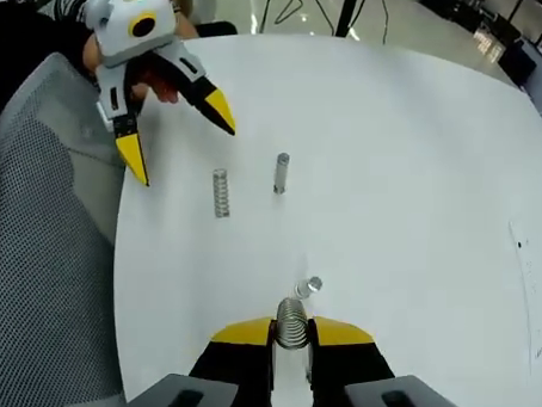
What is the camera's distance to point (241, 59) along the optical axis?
0.394m

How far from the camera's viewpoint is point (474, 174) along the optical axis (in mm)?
314

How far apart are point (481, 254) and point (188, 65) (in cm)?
43.1

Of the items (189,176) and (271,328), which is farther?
(189,176)

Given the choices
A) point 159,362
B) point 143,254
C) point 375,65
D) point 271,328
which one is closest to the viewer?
point 271,328

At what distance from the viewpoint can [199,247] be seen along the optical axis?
0.252 m

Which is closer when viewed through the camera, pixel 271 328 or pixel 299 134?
pixel 271 328

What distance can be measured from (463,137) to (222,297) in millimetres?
462

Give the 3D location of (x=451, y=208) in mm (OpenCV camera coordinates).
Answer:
(248, 5, 284)

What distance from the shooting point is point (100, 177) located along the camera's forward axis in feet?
0.949

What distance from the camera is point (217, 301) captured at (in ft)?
0.750

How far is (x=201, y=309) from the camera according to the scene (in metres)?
0.224

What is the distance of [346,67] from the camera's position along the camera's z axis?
0.399 m

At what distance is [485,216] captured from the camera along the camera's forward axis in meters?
0.281

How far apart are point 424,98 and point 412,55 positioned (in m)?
0.174

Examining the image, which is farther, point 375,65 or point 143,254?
point 375,65

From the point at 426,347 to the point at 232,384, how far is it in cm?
26.0

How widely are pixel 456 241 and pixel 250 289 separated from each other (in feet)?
0.872

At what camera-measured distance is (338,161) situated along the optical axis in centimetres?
30.4

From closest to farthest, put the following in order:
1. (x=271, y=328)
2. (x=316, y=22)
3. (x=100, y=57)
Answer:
(x=271, y=328) → (x=100, y=57) → (x=316, y=22)

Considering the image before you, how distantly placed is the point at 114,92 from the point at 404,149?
1.188ft

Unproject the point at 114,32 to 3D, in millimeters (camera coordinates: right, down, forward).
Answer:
(-128, -139, 140)

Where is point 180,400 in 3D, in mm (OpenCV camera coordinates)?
(-23, 49, 46)
